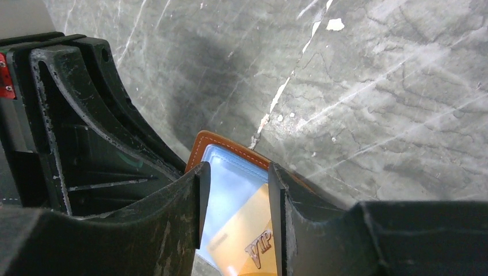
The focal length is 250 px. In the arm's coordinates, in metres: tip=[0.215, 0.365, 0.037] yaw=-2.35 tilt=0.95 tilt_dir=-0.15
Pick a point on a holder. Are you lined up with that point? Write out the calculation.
Holder: at (214, 141)
Going straight down, the gripper lands at: (247, 165)
Error right in the image ≈ -0.022 m
Error up in the image ≈ 0.014 m
Image right, in the arm's axes = (cos(yaw), sin(yaw)) = (cos(-2.35), sin(-2.35)) = (-0.703, -0.711)
Image up, in the arm's axes = (-sin(yaw), cos(yaw)) = (0.711, -0.703)
Move = error right × image right + error up × image up = -0.022 × (-0.703, -0.711) + 0.014 × (0.711, -0.703) = (0.025, 0.006) m
New position = tip + move = (0.215, 0.365) + (0.025, 0.006) = (0.240, 0.371) m
Length of the move = √(0.025² + 0.006²) = 0.026 m
Lined up (within 0.02 m)? 0.026 ≥ 0.02, so no
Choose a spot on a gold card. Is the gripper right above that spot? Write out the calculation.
Gold card: at (244, 233)
Going straight down, the gripper lands at: (247, 165)
Error right in the image ≈ -0.004 m
Error up in the image ≈ -0.047 m
Image right, in the arm's axes = (cos(yaw), sin(yaw)) = (cos(-2.35), sin(-2.35)) = (-0.703, -0.711)
Image up, in the arm's axes = (-sin(yaw), cos(yaw)) = (0.711, -0.703)
Move = error right × image right + error up × image up = -0.004 × (-0.703, -0.711) + (-0.047) × (0.711, -0.703) = (-0.031, 0.036) m
New position = tip + move = (0.215, 0.365) + (-0.031, 0.036) = (0.184, 0.401) m
Length of the move = √((-0.031)² + 0.036²) = 0.048 m
Lined up (within 0.02 m)? 0.048 ≥ 0.02, so no
